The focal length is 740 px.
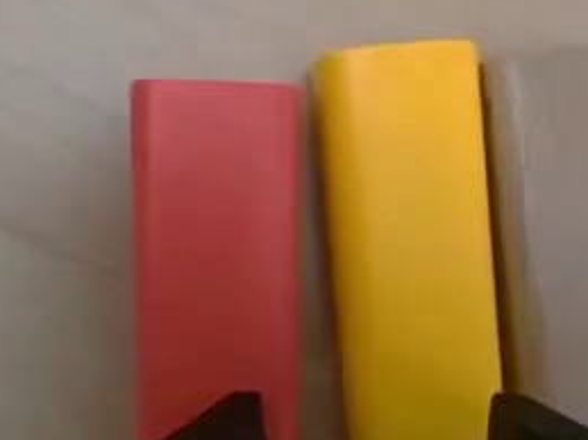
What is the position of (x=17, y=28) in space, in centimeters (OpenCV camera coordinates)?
(-4.2, -2.9, 11.4)

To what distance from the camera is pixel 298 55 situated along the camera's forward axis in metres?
0.12

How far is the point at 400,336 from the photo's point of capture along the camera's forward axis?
0.356 ft

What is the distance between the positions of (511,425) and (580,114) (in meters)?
0.06

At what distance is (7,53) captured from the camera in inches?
4.49

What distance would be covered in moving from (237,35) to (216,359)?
0.172 feet

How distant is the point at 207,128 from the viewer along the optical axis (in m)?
0.10

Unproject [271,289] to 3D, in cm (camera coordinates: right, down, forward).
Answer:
(-0.3, 1.0, 10.2)

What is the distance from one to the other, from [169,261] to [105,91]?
0.109 ft

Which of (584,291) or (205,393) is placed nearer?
(205,393)

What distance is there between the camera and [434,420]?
110mm

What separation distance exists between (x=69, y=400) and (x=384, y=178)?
0.198 feet

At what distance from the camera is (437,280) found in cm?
11.0

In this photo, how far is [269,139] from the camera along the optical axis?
4.03 inches

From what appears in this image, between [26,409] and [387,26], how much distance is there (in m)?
0.09

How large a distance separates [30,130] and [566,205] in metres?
0.09

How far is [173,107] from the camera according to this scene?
100mm

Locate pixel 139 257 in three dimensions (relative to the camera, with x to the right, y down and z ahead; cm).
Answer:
(-2.1, 0.5, 9.9)

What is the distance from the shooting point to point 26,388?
0.11m

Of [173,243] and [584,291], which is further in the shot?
[584,291]
